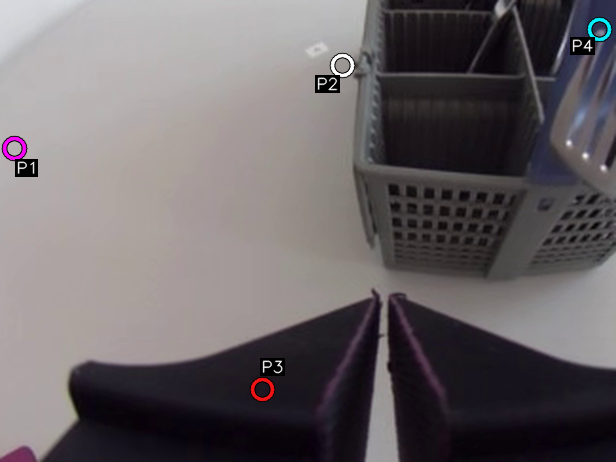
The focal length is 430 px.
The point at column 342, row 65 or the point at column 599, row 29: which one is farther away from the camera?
When the point at column 342, row 65 and the point at column 599, row 29 are compared by camera distance, the farther is the point at column 342, row 65.
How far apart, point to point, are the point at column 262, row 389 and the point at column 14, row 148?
The point at column 262, row 389 and the point at column 14, row 148 sit about 0.503 meters from each other.
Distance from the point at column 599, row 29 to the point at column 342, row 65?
The distance of the point at column 342, row 65 from the point at column 599, row 29 is about 0.265 meters.
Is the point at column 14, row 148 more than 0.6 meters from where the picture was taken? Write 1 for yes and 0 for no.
0
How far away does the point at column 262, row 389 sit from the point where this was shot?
Judging by eye, the point at column 262, row 389 is 0.049 meters from the camera.
